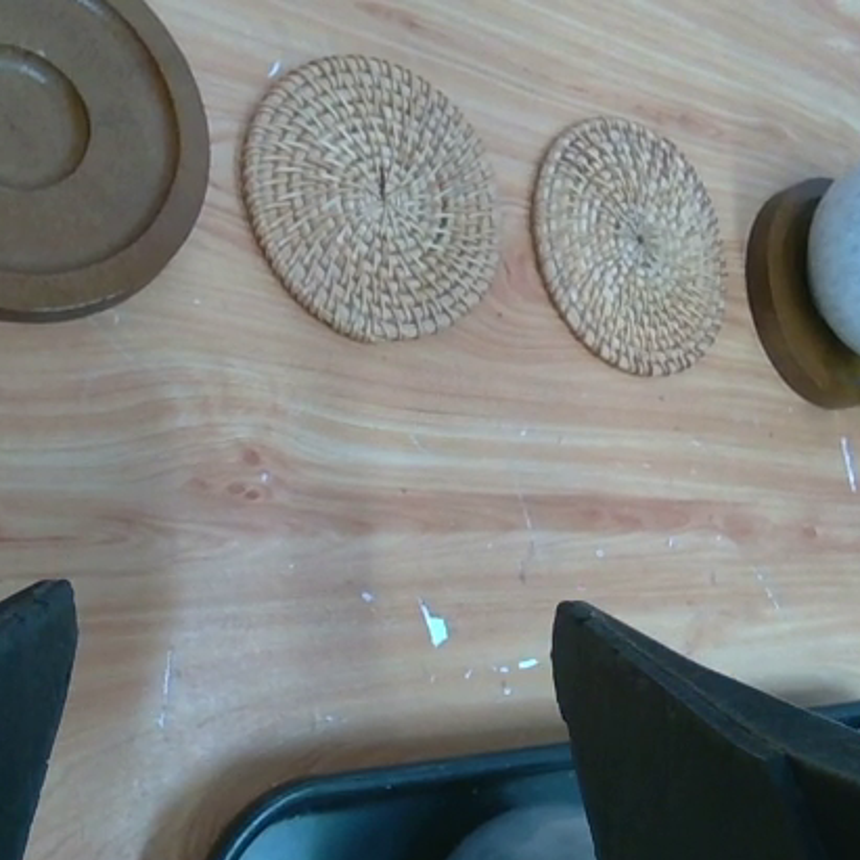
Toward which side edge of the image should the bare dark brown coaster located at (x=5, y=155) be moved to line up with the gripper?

right

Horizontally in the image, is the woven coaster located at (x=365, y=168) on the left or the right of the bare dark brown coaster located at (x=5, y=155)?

right

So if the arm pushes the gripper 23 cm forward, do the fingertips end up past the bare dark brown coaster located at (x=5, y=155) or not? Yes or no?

Yes

